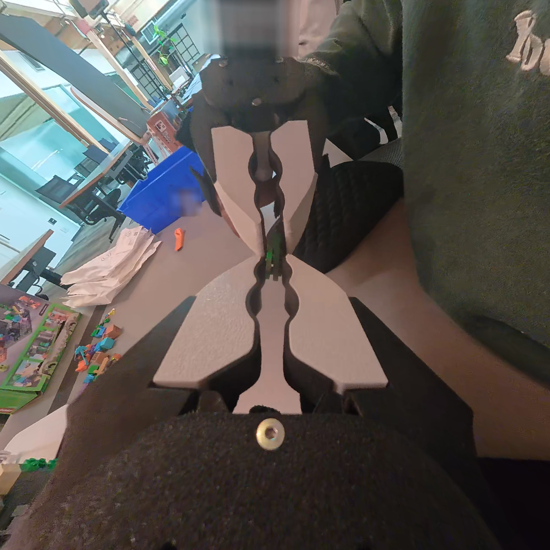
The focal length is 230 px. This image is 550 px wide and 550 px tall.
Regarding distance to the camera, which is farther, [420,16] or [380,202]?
[380,202]

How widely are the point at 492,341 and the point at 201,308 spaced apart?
0.583ft

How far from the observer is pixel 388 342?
0.08 m

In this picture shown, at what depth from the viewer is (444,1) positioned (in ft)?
0.40

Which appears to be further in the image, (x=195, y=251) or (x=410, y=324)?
(x=195, y=251)

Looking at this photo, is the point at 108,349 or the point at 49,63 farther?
the point at 49,63

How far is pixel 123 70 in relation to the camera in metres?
4.94

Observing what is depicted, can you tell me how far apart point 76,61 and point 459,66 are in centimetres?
127.5

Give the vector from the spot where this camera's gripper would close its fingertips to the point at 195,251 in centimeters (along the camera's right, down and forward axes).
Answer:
(-15.2, -3.7, 30.3)

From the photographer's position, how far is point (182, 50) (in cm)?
491.8

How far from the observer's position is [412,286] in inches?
7.94

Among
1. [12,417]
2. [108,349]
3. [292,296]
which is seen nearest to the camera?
[292,296]

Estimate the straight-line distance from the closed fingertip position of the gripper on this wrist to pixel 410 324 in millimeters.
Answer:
128

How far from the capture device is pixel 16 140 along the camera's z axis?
447.0cm

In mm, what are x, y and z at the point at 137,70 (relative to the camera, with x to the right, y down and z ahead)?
(-2958, -4411, 4980)

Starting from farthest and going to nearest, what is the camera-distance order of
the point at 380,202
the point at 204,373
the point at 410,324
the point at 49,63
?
the point at 49,63 > the point at 380,202 > the point at 410,324 > the point at 204,373

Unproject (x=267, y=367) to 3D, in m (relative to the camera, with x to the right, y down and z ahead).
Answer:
(-0.008, 0.092, 0.227)

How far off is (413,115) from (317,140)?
0.07 m

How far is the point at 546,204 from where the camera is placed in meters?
0.10

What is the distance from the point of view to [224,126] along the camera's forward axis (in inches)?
6.13

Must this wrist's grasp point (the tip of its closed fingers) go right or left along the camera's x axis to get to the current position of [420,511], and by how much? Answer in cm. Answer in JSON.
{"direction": "right", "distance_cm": 2.6}

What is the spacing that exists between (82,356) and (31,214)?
20.514 ft

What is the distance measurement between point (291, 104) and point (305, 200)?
7.2cm

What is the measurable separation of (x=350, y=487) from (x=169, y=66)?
7.11 metres

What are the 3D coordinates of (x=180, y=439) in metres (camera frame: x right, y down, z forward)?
(-0.019, 0.034, 0.048)

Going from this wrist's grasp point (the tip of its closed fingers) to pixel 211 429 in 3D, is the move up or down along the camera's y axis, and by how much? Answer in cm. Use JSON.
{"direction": "down", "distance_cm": 4.2}

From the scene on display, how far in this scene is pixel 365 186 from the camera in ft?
0.91
